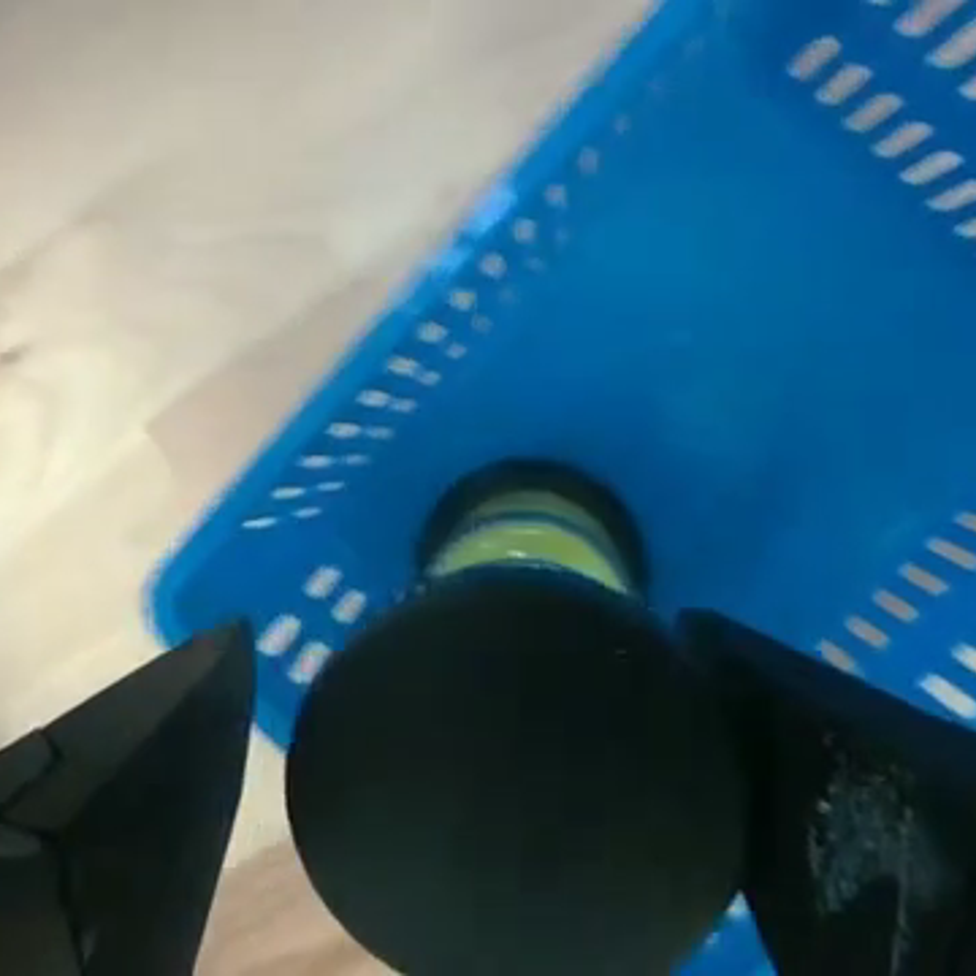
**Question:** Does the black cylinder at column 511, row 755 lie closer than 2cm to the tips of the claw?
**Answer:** No

